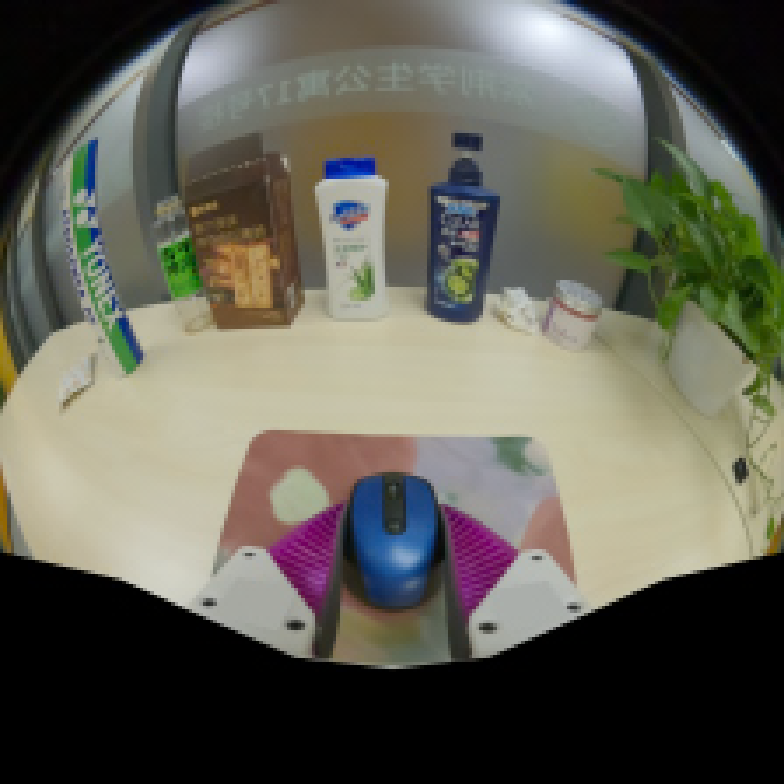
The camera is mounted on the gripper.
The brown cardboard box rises 23 cm from the tabletop.
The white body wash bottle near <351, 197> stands 20 cm high.
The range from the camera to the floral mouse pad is 22 cm.
